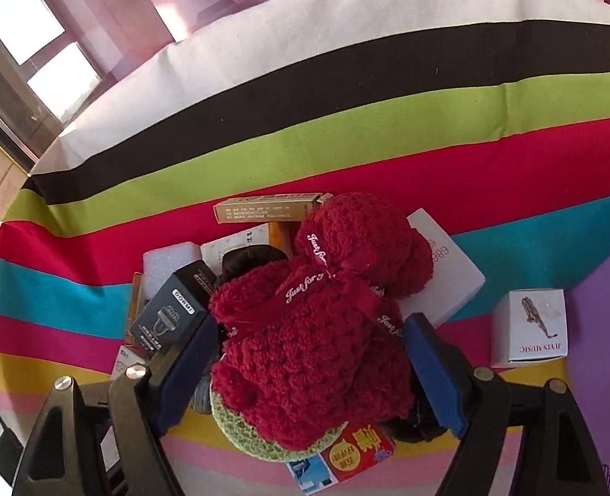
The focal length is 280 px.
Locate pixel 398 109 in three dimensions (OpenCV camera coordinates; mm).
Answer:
(63, -94, 169)

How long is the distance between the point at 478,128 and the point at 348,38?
0.108 m

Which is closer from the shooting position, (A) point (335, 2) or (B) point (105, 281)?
(A) point (335, 2)

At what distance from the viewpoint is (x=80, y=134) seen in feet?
0.752

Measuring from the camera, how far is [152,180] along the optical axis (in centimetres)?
24.0

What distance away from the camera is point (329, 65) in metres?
0.160

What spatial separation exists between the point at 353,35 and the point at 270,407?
21.1 centimetres

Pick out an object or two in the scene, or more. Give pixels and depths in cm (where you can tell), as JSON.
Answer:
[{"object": "white music box carton", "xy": [531, 328], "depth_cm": 11.1}, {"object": "green sponge", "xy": [261, 438]}]

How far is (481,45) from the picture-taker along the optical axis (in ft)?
0.396

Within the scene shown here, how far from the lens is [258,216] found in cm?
20.4

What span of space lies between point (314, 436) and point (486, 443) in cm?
7.9

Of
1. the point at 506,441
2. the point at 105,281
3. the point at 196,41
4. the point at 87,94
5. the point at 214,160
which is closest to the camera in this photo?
the point at 506,441

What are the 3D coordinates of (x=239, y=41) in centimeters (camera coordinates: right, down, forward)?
(-4.6, -14.0, 15.2)

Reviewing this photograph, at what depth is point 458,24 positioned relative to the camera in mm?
118

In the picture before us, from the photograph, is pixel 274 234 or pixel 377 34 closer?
pixel 377 34

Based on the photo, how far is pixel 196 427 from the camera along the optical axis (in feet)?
0.604

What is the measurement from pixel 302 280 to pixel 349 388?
0.166ft

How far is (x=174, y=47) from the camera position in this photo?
6.35 inches
